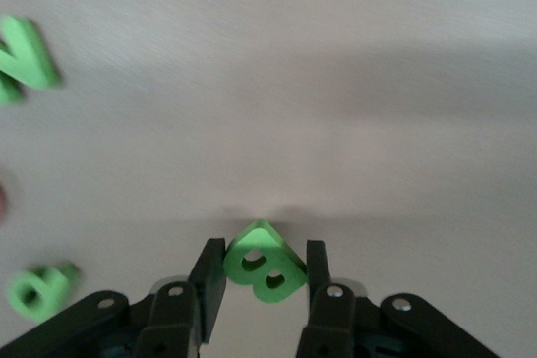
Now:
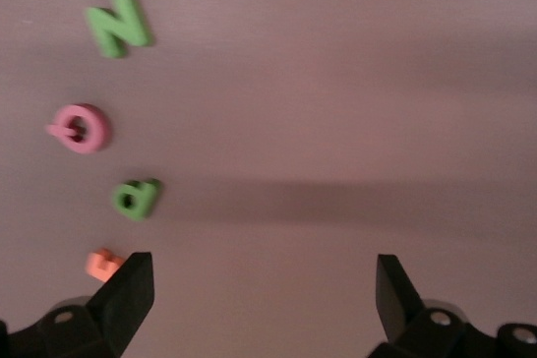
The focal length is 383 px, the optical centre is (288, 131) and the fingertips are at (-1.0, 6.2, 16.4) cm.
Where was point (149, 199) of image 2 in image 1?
[59, 295]
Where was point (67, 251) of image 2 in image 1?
out of view
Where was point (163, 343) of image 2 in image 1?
out of view
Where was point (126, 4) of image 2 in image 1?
[19, 30]
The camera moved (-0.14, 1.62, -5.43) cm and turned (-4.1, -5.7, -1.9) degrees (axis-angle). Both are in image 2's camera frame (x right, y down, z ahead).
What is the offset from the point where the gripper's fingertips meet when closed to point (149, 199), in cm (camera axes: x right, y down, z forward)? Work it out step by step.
In image 1: (59, 295)
Lens distortion: small
With the camera's turn undone = (59, 295) rotated by (4.1, 5.7, 1.9) degrees = (109, 250)
Parallax in y = 250 - 199 = 51 px
Pixels from centre = 250 - 131 = 119 px
Depth = (focal length * move down - pixels from centre * move ahead) / parallax = (383 * 1.62 - 119 * (-5.43)) / 51 = (620.46 - (-646.17)) / 51 = 1266.63 / 51 = 24.8 cm
Right of the camera = (x - centre x) * depth / focal length = (149 - 288) * 24.8 / 383 = -9.0 cm
Down from the camera = (y - centre y) * depth / focal length = (199 - 131) * 24.8 / 383 = 4.4 cm
From the fingertips = (right, down, depth) - fingertips = (-9.0, 4.4, 24.8) - (-1.0, 6.2, 16.4) = (-8.0, -1.8, 8.4) cm
Is that point where the fingertips would close? no
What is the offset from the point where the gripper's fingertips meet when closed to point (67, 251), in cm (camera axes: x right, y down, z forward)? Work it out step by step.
In image 1: out of view, so can't triangulate
Depth by eye ~ 28.4 cm
Right of the camera ~ -16.6 cm
Down from the camera ~ 9.0 cm
From the fingertips = (right, down, depth) - fingertips = (-16.6, 9.0, 28.4) - (-1.0, 6.2, 16.4) = (-15.6, 2.8, 12.0) cm
Is that point where the fingertips would close? no
